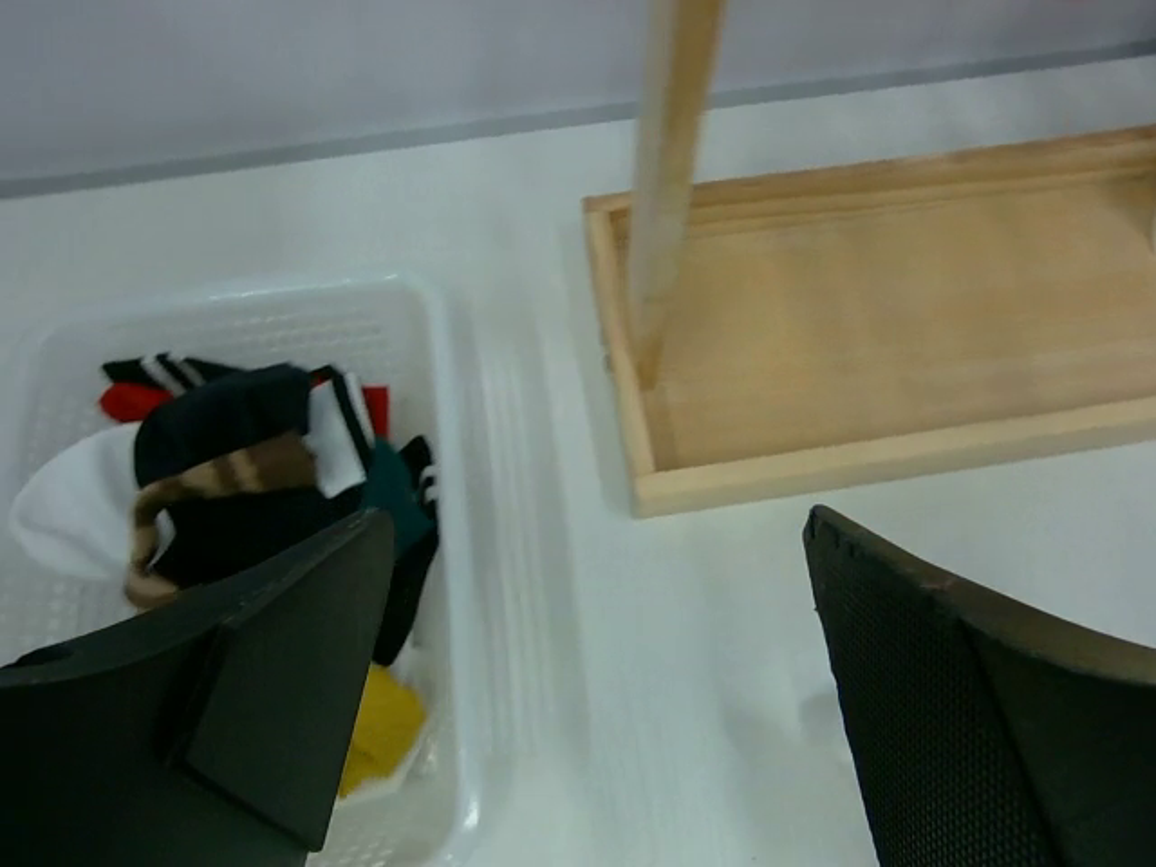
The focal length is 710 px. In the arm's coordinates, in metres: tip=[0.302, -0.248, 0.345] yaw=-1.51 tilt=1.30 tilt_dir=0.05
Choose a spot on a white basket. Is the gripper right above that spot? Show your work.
White basket: pixel (407, 335)
Where the gripper would land: (589, 677)
Error right in the image ≈ -0.123 m
Error up in the image ≈ 0.212 m
Image right, in the arm's axes = (cos(yaw), sin(yaw)) = (cos(-1.51), sin(-1.51)) = (0.061, -0.998)
Image up, in the arm's axes = (-sin(yaw), cos(yaw)) = (0.998, 0.061)
Move = error right × image right + error up × image up = -0.123 × (0.061, -0.998) + 0.212 × (0.998, 0.061) = (0.204, 0.136) m
Target = tip + move = (0.302, -0.248) + (0.204, 0.136) = (0.506, -0.112) m
Distance to move = √(0.204² + 0.136²) = 0.245 m
Lined up (within 0.02 m)? 0.245 ≥ 0.02, so no
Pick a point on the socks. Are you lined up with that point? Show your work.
Socks: pixel (237, 477)
Where the gripper would land: (589, 677)
Error right in the image ≈ -0.191 m
Error up in the image ≈ 0.091 m
Image right, in the arm's axes = (cos(yaw), sin(yaw)) = (cos(-1.51), sin(-1.51)) = (0.061, -0.998)
Image up, in the arm's axes = (-sin(yaw), cos(yaw)) = (0.998, 0.061)
Move = error right × image right + error up × image up = -0.191 × (0.061, -0.998) + 0.091 × (0.998, 0.061) = (0.079, 0.196) m
Target = tip + move = (0.302, -0.248) + (0.079, 0.196) = (0.381, -0.052) m
Distance to move = √(0.079² + 0.196²) = 0.211 m
Lined up (within 0.02 m)? 0.211 ≥ 0.02, so no
